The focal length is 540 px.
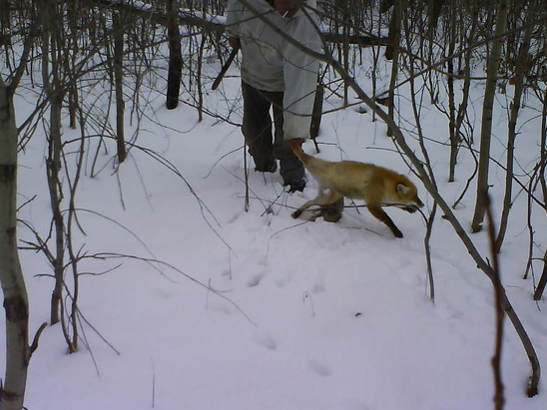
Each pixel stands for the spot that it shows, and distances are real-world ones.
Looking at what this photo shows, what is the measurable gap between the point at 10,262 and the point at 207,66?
7.86 m

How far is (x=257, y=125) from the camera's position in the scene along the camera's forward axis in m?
4.64

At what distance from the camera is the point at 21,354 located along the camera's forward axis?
103 centimetres

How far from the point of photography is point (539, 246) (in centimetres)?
340

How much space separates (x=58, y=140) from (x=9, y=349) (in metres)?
1.15

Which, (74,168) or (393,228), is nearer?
(393,228)

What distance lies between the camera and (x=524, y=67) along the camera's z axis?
10.7 ft

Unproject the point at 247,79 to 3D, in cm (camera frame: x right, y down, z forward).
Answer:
(-22, -103, 444)

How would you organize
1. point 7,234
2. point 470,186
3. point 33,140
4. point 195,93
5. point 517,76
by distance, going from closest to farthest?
point 7,234 → point 517,76 → point 470,186 → point 33,140 → point 195,93

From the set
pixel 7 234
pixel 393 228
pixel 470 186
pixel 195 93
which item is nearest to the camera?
pixel 7 234

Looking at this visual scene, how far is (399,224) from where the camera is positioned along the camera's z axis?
13.6 feet

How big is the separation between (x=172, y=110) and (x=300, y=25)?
10.2 ft

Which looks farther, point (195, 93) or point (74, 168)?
point (195, 93)

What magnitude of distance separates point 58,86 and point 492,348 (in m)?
2.20

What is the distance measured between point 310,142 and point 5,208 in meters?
4.97

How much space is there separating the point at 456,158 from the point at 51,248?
11.7 feet

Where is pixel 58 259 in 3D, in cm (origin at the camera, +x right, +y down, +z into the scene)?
(-91, 23, 227)

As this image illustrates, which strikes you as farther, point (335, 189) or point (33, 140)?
point (33, 140)

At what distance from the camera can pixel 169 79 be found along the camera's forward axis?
6.57m

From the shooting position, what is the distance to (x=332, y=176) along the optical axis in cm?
394

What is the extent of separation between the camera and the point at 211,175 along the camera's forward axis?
4876mm

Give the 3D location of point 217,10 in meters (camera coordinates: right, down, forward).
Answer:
(-0.99, -3.40, 9.46)

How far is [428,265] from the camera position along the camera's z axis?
285cm
